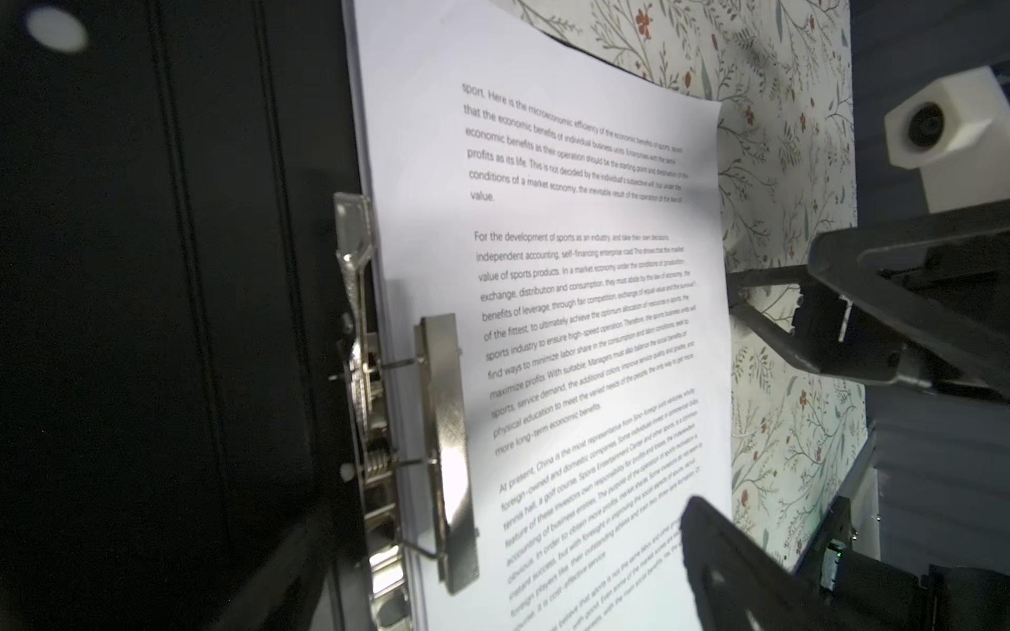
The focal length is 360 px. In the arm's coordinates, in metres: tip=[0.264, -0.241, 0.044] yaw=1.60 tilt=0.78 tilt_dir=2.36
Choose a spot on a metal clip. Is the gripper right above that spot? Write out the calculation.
Metal clip: at (442, 437)
Spot straight below the gripper: (476, 501)
Offset right in the image ≈ -0.011 m
Offset up in the image ≈ 0.019 m
Image right, in the arm's axes = (cos(yaw), sin(yaw)) = (cos(1.60), sin(1.60)) = (-0.029, 1.000)
Image up, in the arm's axes = (-sin(yaw), cos(yaw)) = (-1.000, -0.029)
Move = offset right × image right + offset up × image up = -0.011 × (-0.029, 1.000) + 0.019 × (-1.000, -0.029) = (-0.019, -0.012) m
Goal = tip + move = (0.264, -0.241) + (-0.019, -0.012) = (0.245, -0.253) m
Distance to move = √((-0.019)² + (-0.012)²) = 0.022 m
Lined up (within 0.02 m)? 0.022 ≥ 0.02, so no
